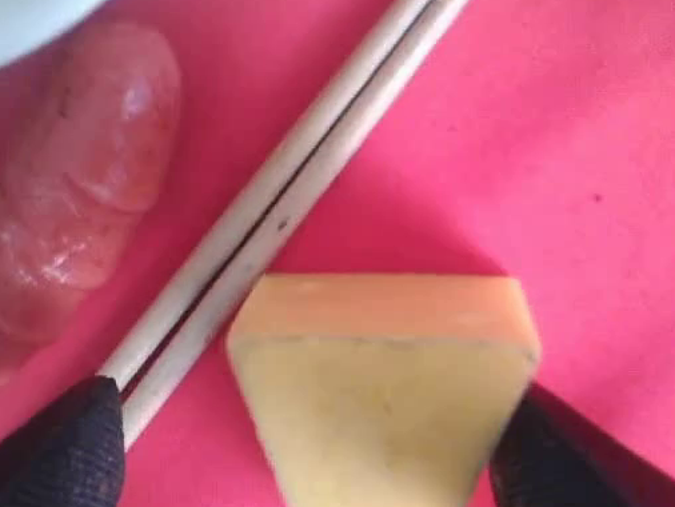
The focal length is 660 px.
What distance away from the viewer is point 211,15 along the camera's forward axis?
126 mm

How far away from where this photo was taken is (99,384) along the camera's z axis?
0.108 m

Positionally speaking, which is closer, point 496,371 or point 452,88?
point 496,371

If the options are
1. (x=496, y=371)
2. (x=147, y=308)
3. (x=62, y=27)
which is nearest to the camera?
(x=62, y=27)

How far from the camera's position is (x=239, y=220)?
135 millimetres

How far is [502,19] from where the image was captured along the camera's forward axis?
4.73 inches

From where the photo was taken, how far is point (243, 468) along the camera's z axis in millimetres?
153

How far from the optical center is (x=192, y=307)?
14.4 centimetres

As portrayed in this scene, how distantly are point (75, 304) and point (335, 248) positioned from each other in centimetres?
5.3

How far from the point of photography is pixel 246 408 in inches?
5.86

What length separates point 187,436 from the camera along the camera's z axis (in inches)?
6.02

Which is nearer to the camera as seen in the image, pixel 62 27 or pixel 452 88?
pixel 62 27

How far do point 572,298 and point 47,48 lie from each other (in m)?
0.116

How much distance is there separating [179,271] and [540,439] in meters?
0.080

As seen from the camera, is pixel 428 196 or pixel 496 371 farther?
pixel 428 196

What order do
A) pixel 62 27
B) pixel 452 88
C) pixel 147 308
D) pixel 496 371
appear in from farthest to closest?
pixel 147 308 → pixel 452 88 → pixel 496 371 → pixel 62 27

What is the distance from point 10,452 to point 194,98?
7.5 centimetres

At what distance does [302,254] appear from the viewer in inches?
5.41

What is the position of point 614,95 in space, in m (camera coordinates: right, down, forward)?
(0.049, -0.028, 0.121)

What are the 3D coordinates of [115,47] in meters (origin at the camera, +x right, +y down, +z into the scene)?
(-0.038, -0.036, 0.112)

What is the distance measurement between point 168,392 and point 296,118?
0.069 metres

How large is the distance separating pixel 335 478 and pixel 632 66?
8.8 centimetres

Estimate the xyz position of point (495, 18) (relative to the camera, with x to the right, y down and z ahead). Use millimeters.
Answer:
(28, -43, 120)
